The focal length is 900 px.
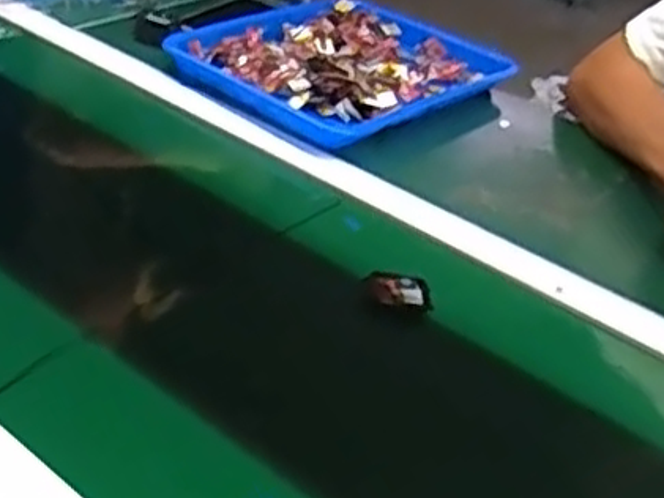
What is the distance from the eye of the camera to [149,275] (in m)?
1.426

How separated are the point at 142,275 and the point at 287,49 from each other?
604mm

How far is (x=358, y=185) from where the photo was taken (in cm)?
79.2

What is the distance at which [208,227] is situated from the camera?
1.394 m

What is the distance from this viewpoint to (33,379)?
52.3cm

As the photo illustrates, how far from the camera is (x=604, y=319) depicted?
70.9cm

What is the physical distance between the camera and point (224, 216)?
137.7cm

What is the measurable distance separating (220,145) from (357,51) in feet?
1.255

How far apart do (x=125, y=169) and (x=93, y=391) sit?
89.2 cm

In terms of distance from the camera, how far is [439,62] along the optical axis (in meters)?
1.023

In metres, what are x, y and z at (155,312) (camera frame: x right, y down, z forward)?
(-0.294, 0.105, 1.444)

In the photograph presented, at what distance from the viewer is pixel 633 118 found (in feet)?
2.976

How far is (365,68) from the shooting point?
96.2 cm

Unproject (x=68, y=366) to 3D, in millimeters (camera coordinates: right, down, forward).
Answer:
(-163, 72, 528)

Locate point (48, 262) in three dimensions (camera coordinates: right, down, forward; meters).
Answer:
(-0.483, 0.021, 1.458)

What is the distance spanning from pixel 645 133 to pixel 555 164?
0.248ft
